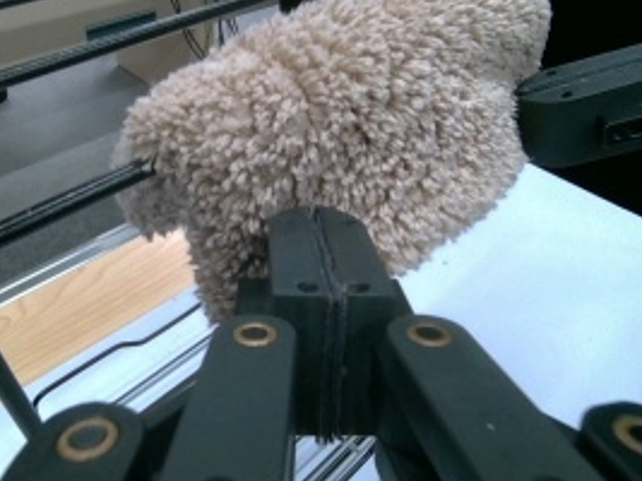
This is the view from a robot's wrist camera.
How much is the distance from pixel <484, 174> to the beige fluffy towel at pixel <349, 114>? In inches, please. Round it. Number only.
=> 2
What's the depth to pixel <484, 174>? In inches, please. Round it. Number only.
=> 6
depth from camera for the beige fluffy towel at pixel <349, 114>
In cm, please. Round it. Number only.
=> 13
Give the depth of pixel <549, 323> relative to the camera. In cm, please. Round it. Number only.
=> 43
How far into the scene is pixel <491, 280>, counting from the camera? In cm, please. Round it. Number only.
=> 46
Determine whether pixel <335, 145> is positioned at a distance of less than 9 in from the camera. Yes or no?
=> Yes.
